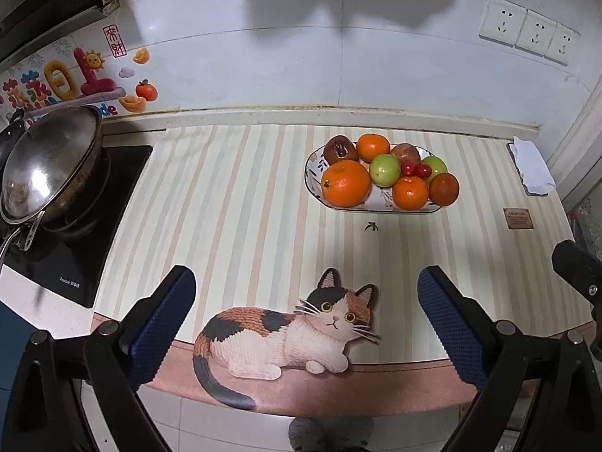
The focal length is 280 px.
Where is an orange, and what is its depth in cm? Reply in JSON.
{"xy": [345, 182], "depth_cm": 42.7}
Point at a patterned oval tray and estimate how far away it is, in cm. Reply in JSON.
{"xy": [378, 200], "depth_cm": 48.1}
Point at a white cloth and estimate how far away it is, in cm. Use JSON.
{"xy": [535, 175], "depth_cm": 48.0}
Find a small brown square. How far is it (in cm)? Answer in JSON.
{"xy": [517, 217], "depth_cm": 45.0}
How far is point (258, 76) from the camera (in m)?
0.527
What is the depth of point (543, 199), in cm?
47.0
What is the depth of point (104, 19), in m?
0.389
